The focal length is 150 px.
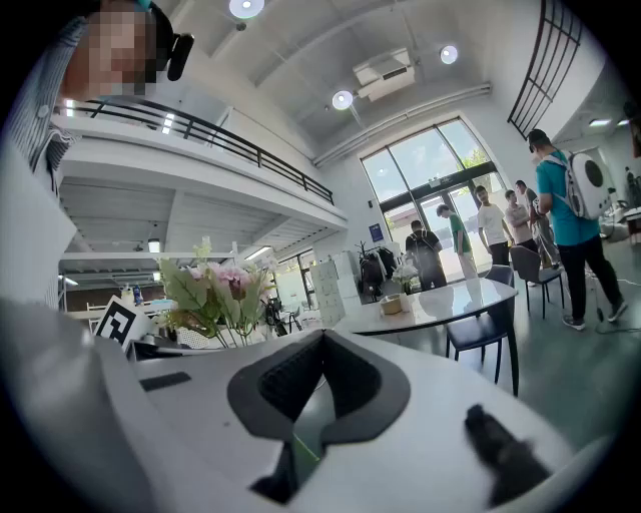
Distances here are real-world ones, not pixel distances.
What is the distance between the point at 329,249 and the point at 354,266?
3.355 feet

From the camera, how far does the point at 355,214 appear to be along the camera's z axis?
4.22m

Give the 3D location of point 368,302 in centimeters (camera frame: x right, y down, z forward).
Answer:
(114.5, 116.1, 370.0)

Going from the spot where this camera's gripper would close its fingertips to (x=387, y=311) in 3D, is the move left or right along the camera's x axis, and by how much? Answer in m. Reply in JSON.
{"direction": "right", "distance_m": 0.444}

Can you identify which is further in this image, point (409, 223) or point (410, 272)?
point (409, 223)

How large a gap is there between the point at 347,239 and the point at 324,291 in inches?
63.93

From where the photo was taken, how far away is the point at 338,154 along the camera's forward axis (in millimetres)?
4146

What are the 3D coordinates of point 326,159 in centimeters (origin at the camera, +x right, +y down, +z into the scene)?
(8.7, -307.7, 432.9)

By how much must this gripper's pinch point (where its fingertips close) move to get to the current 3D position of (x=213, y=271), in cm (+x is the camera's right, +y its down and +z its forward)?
(-12.9, -3.5, 5.8)

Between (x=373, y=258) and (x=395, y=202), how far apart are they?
175.8 centimetres

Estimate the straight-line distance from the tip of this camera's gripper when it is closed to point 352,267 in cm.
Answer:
385.6

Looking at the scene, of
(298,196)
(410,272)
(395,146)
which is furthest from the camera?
(395,146)

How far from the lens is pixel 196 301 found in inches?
5.91

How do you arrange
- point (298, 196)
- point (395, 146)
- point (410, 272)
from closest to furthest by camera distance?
point (410, 272), point (298, 196), point (395, 146)

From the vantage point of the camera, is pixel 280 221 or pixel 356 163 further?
pixel 356 163

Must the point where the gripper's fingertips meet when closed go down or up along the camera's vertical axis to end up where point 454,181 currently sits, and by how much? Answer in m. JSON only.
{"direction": "up", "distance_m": 2.004}

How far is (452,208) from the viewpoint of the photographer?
312.2cm

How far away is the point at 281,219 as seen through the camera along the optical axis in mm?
3034

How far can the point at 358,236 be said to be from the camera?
4.16m

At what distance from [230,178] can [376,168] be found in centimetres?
408.1

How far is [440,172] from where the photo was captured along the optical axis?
317.5 cm

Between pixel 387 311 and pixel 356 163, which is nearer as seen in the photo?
pixel 387 311

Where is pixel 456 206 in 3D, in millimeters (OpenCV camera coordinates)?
(3423, -1285, 3059)

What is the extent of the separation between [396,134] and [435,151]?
48.21 inches

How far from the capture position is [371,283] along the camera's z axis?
3327mm

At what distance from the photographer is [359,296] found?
3.72 m

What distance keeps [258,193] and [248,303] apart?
2.21m
